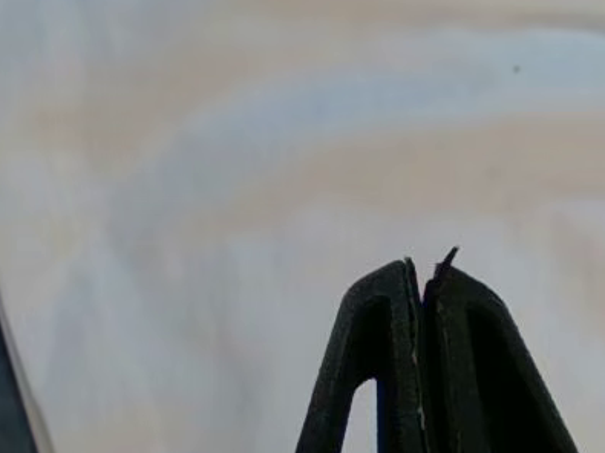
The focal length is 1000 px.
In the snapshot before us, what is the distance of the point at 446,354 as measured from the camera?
106 millimetres

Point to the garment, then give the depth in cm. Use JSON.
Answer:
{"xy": [575, 77], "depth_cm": 27.3}

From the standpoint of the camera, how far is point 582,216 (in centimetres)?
27.6

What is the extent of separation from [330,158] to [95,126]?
56 millimetres

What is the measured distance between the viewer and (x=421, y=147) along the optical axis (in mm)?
249

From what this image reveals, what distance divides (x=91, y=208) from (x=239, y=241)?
3.4cm

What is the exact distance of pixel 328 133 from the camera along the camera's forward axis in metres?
0.237

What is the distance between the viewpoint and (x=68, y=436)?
206mm

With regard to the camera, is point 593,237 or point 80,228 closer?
point 80,228

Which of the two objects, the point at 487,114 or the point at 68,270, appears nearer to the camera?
the point at 68,270

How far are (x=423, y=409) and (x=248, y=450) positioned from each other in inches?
5.17

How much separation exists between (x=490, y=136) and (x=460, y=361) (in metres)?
0.162

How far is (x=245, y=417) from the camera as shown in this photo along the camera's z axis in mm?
227

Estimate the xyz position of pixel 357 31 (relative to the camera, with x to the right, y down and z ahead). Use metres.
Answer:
(0.013, -0.045, 0.240)

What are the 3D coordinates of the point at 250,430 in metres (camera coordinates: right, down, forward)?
(-0.012, 0.047, 0.227)

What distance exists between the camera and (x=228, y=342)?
0.225 metres

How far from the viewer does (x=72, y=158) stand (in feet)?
0.687
